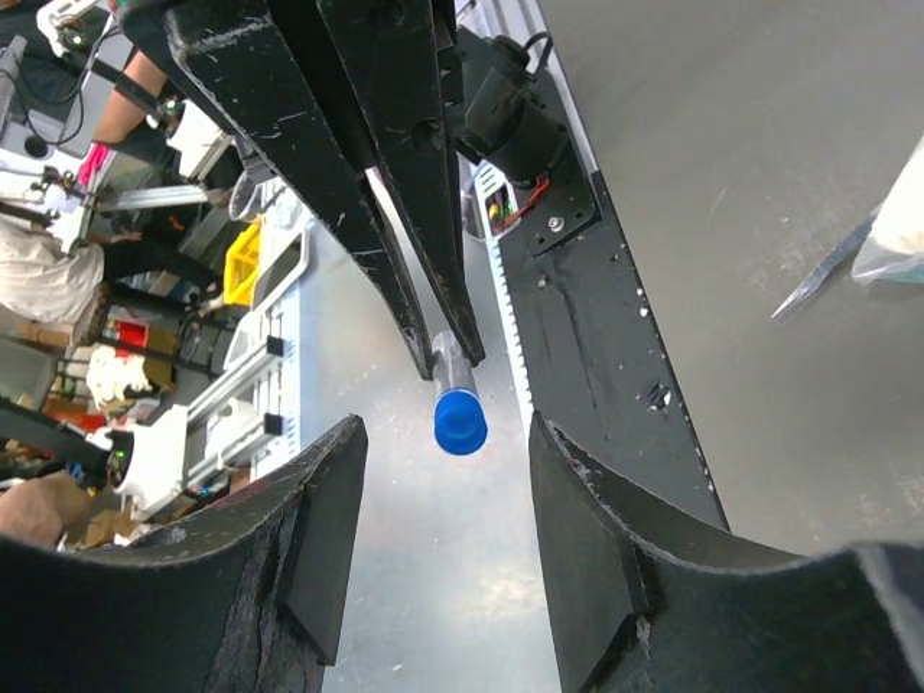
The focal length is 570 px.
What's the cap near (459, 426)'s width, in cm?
about 1.2 cm
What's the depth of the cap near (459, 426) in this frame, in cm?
about 13.5 cm
